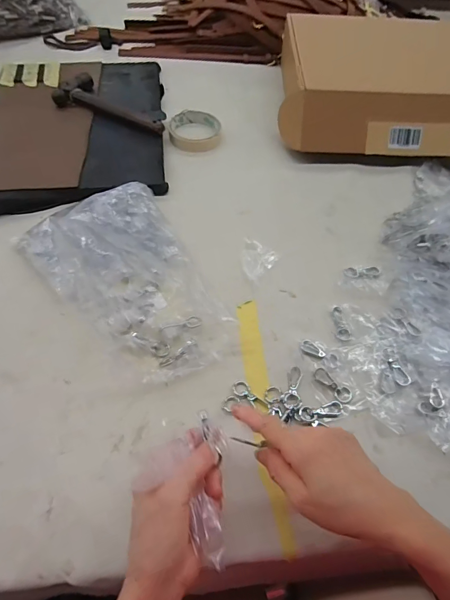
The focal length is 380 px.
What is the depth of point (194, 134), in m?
0.608
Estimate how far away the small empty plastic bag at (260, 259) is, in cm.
48.6
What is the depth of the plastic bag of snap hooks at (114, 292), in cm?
43.1
